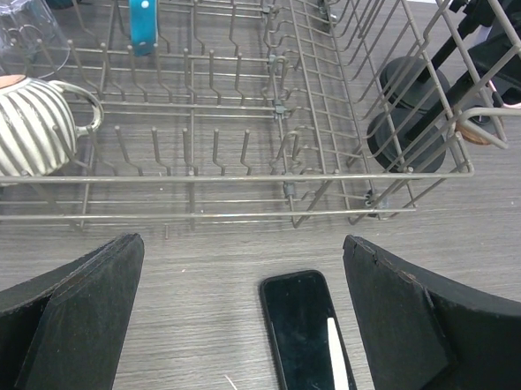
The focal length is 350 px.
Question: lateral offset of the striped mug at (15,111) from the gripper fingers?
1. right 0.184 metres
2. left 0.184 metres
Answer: 2. left 0.184 metres

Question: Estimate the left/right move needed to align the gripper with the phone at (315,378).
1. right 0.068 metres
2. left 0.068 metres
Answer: 1. right 0.068 metres

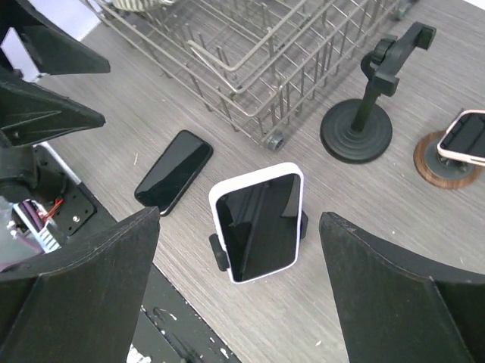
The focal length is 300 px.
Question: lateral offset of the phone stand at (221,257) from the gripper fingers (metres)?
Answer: left 0.017 metres

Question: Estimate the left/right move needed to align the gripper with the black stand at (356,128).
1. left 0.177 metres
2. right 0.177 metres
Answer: 2. right 0.177 metres

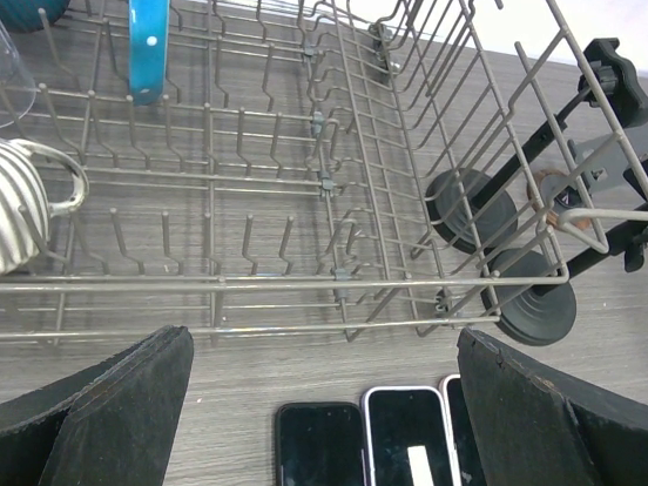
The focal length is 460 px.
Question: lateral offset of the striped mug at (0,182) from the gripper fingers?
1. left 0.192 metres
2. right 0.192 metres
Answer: 1. left 0.192 metres

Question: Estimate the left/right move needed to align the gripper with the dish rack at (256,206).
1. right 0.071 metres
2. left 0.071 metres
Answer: 2. left 0.071 metres

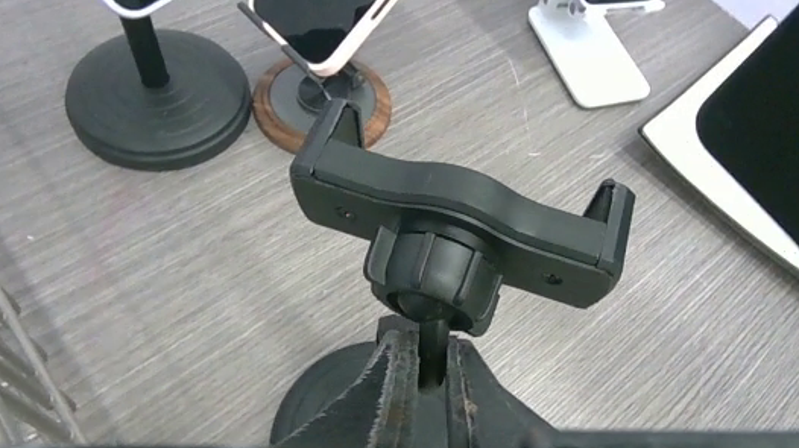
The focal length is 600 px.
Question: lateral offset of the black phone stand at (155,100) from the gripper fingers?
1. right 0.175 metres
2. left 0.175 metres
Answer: 2. left 0.175 metres

